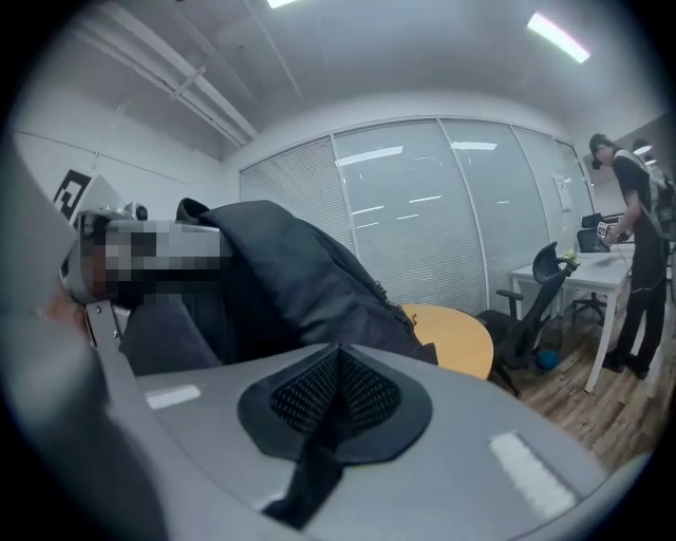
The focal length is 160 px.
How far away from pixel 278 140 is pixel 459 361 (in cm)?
217.2

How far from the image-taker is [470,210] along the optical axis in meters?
1.123

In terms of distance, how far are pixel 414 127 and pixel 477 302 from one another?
1740 mm

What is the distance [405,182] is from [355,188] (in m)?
0.430

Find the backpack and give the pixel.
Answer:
(292, 278)

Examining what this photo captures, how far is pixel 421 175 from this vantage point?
118.2cm

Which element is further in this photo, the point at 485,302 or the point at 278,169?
the point at 278,169

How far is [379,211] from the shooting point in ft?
4.124

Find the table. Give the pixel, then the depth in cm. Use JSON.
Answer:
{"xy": [463, 336], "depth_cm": 51.5}

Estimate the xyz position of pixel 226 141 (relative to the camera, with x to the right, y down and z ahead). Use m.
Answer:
(-1.464, -1.625, 1.464)

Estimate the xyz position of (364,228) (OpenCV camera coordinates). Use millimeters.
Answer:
(201, -318, 1283)

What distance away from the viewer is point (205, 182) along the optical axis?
4.092ft

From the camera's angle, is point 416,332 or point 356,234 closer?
point 416,332

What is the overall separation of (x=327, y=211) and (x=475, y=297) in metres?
1.507

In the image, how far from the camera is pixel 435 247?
1193 mm

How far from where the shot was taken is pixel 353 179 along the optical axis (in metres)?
1.280

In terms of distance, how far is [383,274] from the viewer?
1.271m

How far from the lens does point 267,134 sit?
1.377 m

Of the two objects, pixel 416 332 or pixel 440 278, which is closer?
pixel 416 332
